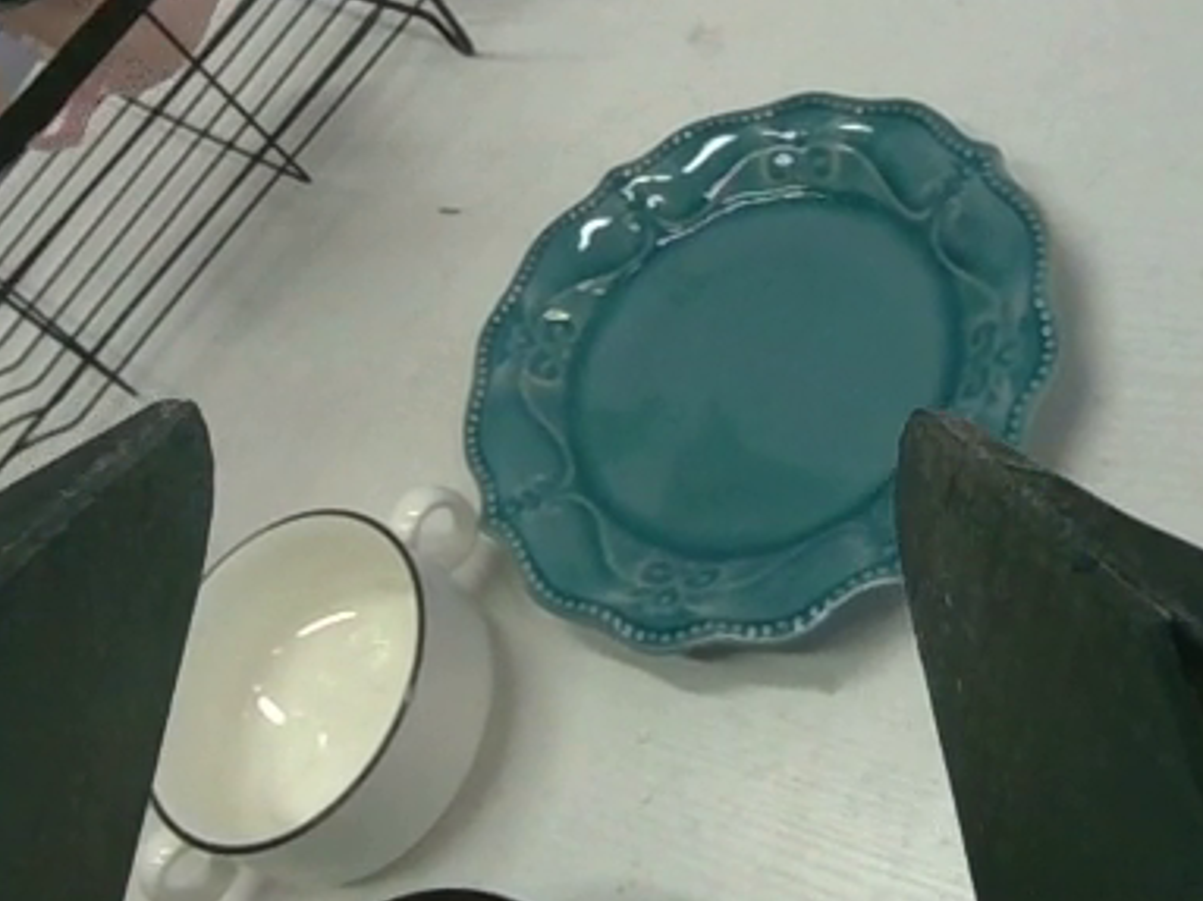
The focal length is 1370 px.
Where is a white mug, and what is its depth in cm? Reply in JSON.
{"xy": [334, 698], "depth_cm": 46.4}
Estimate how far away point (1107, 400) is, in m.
0.396
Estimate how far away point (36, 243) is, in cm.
71.8
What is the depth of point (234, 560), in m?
0.452
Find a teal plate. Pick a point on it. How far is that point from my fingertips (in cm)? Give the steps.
Where the fingertips would meet: at (550, 432), depth ≈ 14.9 cm
Teal plate: at (786, 290), depth ≈ 46.3 cm
Forward = object depth − fingertip depth = 46.3 − 14.9 = 31.4 cm
Right of the fingertips ≈ 7.4 cm
Down from the fingertips ≈ -1.0 cm
Distance = √(forward² + right² + down²) = √(31.4² + 7.4² + (-1.0)²) = 32.3 cm
